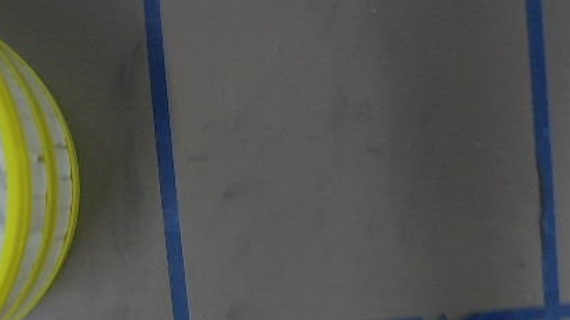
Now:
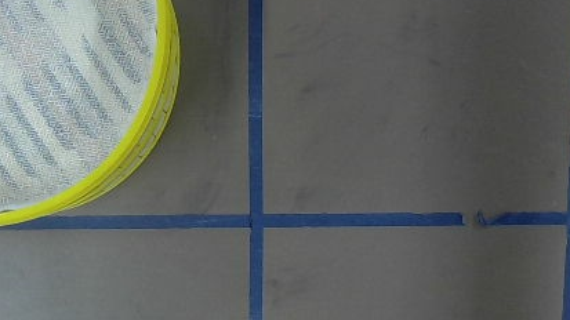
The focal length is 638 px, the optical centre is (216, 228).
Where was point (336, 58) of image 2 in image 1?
[258, 155]
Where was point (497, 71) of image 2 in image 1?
[446, 153]
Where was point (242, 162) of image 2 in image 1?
[161, 281]
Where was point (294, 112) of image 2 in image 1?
[216, 220]
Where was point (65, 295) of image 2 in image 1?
out of view
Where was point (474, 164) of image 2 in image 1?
[429, 262]
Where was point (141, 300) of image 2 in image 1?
out of view
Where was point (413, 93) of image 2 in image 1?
[351, 186]
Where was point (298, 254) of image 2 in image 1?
out of view
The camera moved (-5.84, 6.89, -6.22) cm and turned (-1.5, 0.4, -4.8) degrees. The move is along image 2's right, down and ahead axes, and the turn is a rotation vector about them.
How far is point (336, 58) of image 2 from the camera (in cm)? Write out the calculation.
Match in image 1: (258, 155)
Lens distortion: small
Without the rotation = (258, 155) rotated by (1.5, -0.4, 4.8) degrees = (260, 142)
Disparity in y = 142 − 58 = 84 px
Pixels from centre = 142 − 228 = -86 px
Depth = (focal length × move down − pixels from centre × move ahead) / disparity = (638 × 6.89 − (-86) × (-6.22)) / 84 = (4395.82 − 534.92) / 84 = 3860.9 / 84 = 46.0 cm
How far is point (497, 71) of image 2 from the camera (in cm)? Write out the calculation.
Match in image 1: (446, 153)
Lens distortion: small
Without the rotation = (446, 153) rotated by (1.5, -0.4, 4.8) degrees = (448, 156)
Disparity in y = 156 − 71 = 85 px
Pixels from centre = 156 − 228 = -72 px
Depth = (focal length × move down − pixels from centre × move ahead) / disparity = (638 × 6.89 − (-72) × (-6.22)) / 85 = (4395.82 − 447.84) / 85 = 3947.98 / 85 = 46.4 cm
